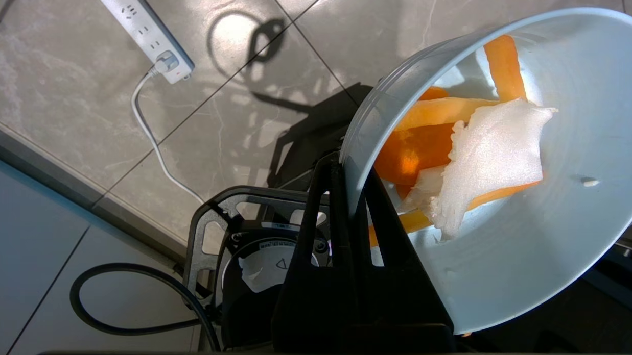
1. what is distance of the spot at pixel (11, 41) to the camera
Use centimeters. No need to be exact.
63
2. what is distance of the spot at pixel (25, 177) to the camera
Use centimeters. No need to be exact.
74
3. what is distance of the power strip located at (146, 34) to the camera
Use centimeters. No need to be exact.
62
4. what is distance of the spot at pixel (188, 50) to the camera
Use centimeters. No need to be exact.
68
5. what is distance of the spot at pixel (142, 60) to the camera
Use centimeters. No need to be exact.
67
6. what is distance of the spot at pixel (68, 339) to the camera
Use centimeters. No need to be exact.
57
